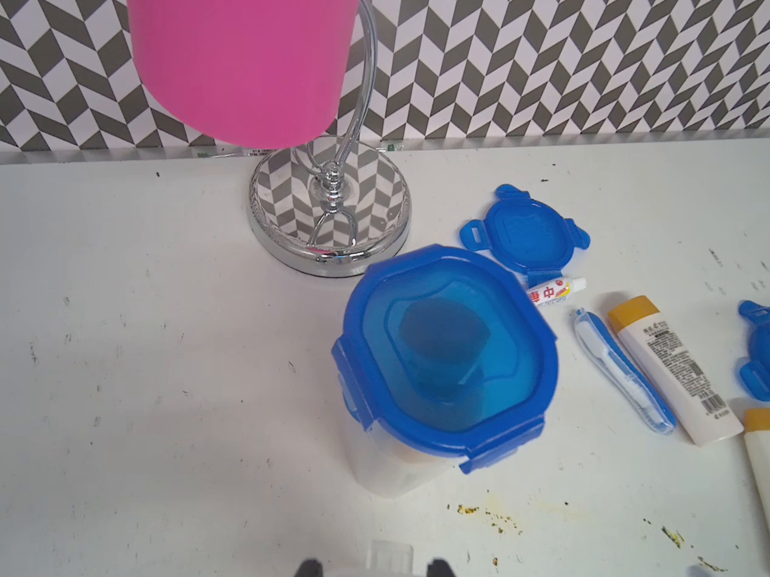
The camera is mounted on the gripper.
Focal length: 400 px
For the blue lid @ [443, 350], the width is 84mm.
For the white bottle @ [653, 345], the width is 35mm.
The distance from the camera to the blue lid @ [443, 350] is 164mm.
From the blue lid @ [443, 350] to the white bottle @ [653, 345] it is 257mm.
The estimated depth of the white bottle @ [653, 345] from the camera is 326mm.
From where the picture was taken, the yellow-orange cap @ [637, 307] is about 341mm away.
